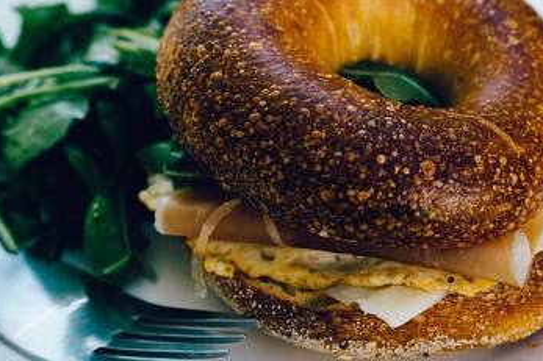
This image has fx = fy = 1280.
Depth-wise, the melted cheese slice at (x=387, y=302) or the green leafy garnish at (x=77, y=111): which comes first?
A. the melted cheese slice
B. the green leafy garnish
A.
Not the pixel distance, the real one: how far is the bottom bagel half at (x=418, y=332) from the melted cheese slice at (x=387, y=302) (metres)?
0.013 metres
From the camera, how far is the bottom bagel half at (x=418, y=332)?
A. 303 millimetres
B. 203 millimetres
A.
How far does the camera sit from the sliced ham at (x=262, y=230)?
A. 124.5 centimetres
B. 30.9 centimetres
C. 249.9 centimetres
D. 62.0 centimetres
B.
